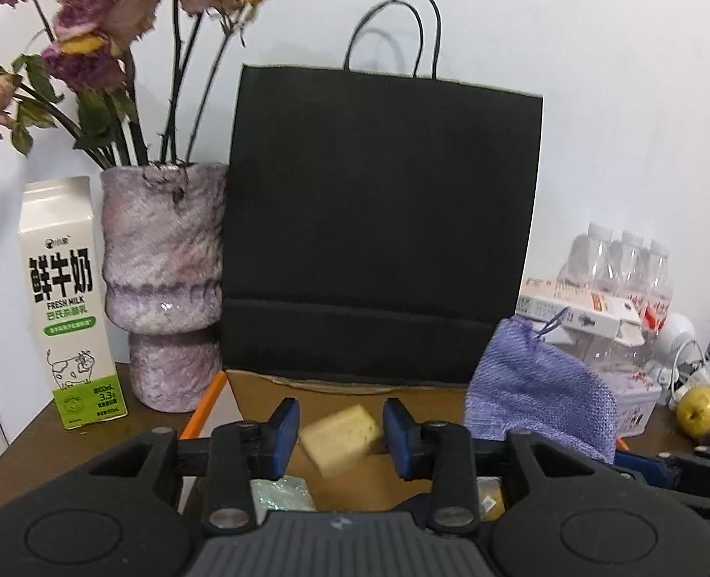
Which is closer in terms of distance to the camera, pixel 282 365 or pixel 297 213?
pixel 297 213

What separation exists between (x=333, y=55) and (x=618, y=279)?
1.437ft

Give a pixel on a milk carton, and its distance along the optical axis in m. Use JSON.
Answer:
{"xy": [70, 304], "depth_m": 0.263}

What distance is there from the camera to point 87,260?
0.27m

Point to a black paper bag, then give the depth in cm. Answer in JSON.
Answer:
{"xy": [375, 227], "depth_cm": 30.0}

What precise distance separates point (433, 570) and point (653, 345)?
56.2 centimetres

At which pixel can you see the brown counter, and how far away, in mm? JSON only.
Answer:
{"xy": [62, 463], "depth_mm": 237}

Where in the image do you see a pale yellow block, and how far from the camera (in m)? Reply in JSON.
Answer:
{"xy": [341, 438], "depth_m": 0.132}

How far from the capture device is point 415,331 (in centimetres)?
32.1

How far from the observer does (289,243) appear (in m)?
0.30

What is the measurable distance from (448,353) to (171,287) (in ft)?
0.80

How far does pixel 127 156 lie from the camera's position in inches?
10.51

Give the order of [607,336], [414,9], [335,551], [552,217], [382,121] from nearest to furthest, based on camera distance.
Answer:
1. [335,551]
2. [382,121]
3. [607,336]
4. [414,9]
5. [552,217]

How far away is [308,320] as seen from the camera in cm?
31.9

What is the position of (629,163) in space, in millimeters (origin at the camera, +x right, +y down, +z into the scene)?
(363, -171, 391)

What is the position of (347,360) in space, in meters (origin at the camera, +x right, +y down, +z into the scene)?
(-0.006, 0.062, 0.327)

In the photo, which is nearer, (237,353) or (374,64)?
(237,353)

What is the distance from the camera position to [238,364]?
1.072ft

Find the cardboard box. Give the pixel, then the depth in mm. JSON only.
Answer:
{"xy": [344, 396], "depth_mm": 312}

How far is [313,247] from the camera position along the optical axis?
1.000 feet

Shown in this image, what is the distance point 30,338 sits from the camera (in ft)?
1.41

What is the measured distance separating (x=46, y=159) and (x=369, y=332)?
1.539ft
